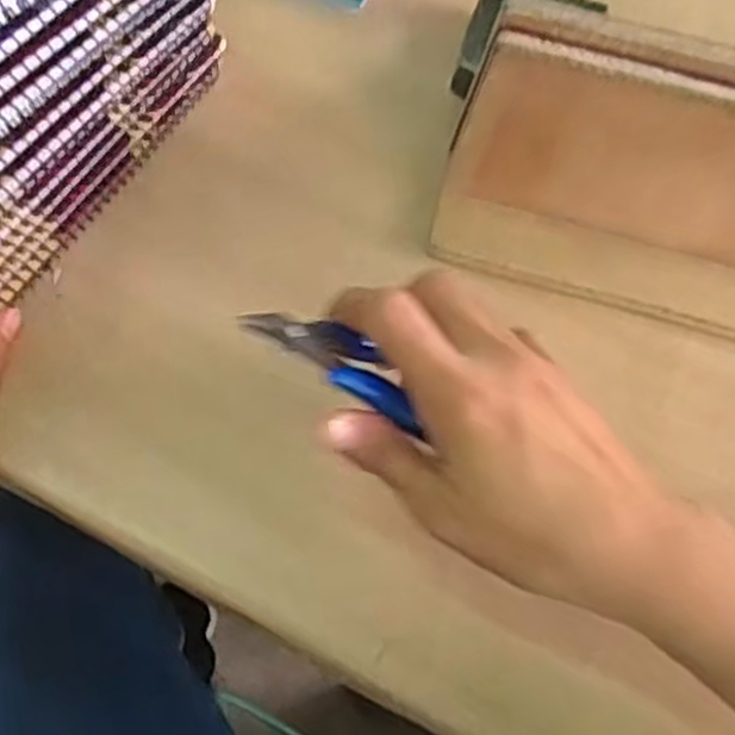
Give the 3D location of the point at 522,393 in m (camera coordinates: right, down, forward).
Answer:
(0.050, 0.008, 0.306)

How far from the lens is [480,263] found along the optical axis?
0.42m

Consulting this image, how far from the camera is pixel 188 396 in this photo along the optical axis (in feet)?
1.29

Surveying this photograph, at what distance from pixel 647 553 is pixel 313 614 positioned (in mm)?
138

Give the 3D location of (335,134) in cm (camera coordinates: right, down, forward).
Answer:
(-1.7, -12.1, 45.4)

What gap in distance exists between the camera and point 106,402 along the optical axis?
0.38 metres

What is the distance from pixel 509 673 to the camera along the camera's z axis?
14.55 inches

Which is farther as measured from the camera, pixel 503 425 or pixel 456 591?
pixel 456 591

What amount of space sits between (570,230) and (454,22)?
0.14 metres

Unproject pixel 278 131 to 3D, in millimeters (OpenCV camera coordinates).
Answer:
(-47, -122, 450)

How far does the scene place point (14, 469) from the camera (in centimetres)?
36.4

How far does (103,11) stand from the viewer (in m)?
0.32

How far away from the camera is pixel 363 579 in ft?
1.23

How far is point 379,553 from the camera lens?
380mm

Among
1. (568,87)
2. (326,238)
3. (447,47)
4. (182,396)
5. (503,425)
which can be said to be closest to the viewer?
(503,425)

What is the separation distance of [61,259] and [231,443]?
0.391 feet

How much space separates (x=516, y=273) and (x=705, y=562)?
167mm

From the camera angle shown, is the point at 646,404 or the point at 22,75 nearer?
the point at 22,75

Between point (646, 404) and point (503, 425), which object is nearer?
point (503, 425)

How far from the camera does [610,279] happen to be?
17.04 inches

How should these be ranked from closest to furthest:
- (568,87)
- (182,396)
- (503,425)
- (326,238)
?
1. (503,425)
2. (568,87)
3. (182,396)
4. (326,238)

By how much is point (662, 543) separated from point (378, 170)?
0.23 meters

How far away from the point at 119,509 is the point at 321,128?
0.22 meters
